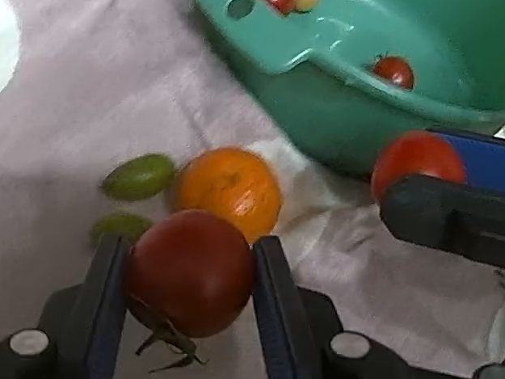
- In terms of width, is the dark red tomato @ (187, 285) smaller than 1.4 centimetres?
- No.
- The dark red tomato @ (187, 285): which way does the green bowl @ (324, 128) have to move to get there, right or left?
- Left.
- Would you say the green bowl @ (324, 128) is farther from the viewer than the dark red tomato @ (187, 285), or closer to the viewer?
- Farther.
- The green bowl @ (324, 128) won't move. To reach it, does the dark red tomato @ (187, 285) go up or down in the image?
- Up.
